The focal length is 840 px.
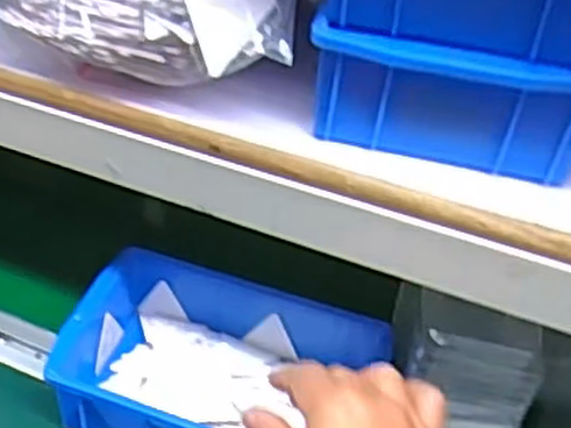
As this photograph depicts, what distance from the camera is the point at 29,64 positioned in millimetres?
462

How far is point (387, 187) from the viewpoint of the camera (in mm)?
421

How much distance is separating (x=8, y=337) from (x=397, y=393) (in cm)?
31.6

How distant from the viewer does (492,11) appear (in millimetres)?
374

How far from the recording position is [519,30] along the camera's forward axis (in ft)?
1.228

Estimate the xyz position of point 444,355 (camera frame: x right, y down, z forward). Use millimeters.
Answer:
(99, 91, 549)

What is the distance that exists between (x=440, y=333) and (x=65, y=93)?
0.904 feet

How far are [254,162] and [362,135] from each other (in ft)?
0.179

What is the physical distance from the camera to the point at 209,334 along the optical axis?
613 mm

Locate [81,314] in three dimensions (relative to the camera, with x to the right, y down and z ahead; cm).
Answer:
(-13.8, 6.8, 55.2)

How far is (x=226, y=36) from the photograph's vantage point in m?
0.410

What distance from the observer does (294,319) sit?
1.949ft

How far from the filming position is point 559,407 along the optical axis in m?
0.596

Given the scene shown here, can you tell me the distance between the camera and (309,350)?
23.09 inches

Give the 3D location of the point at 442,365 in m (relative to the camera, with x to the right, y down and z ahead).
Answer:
(0.097, 0.097, 0.549)
